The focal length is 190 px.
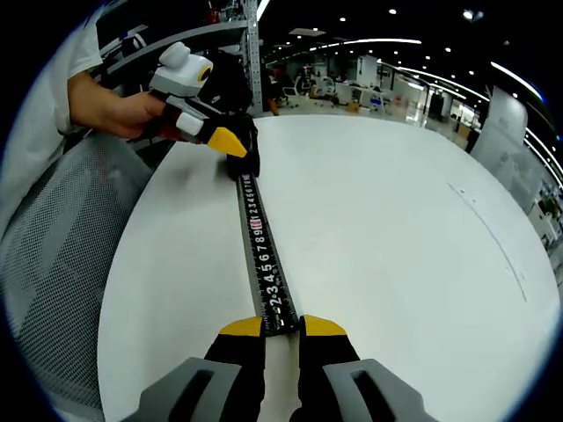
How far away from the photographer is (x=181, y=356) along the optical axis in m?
0.10

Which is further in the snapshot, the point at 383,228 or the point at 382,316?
the point at 383,228

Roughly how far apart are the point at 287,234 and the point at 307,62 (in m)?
5.67

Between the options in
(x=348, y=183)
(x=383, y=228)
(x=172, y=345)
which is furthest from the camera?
(x=348, y=183)

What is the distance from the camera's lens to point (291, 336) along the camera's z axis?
0.11 meters

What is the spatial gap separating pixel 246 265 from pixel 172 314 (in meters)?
0.08

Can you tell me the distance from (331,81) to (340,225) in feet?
17.61

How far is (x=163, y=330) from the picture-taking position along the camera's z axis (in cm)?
10.9

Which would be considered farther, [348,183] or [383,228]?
[348,183]

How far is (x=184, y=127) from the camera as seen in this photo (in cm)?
18.0

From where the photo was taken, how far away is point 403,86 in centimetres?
337.5

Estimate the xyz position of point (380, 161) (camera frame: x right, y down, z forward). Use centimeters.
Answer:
(17.8, -11.4, 30.0)

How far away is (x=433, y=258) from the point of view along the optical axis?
5.71 inches

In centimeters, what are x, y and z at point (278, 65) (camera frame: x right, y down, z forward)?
(-16.3, -422.7, 368.4)

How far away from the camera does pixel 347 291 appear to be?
134 millimetres

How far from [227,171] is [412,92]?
605.9 centimetres

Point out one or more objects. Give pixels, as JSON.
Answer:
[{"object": "mesh chair", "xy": [61, 289]}]

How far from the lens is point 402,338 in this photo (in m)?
0.10
